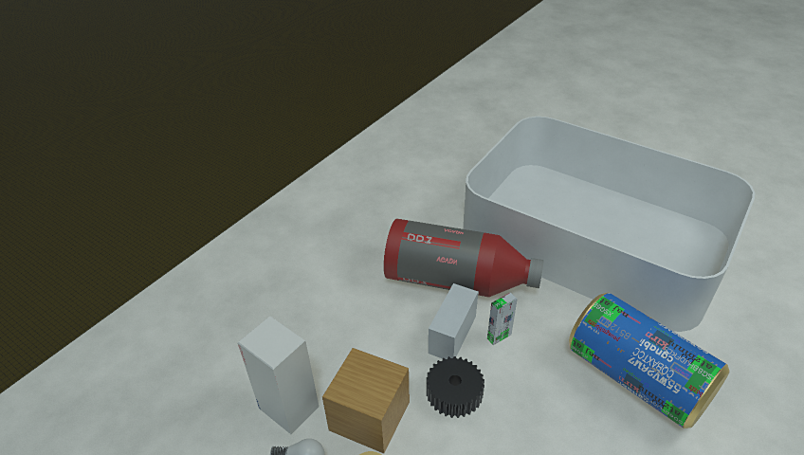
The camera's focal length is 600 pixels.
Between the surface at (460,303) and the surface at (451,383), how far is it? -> 0.077 m
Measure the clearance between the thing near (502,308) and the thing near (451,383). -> 0.040 m
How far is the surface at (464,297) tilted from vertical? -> 90°
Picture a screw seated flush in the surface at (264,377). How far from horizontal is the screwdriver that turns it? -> 0°
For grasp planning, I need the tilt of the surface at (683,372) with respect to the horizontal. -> 28°
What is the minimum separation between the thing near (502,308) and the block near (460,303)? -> 0.020 m
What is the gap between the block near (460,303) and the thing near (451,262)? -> 0.007 m
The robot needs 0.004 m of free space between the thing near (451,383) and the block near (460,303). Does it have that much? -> Yes
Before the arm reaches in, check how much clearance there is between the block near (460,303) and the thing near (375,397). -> 0.057 m
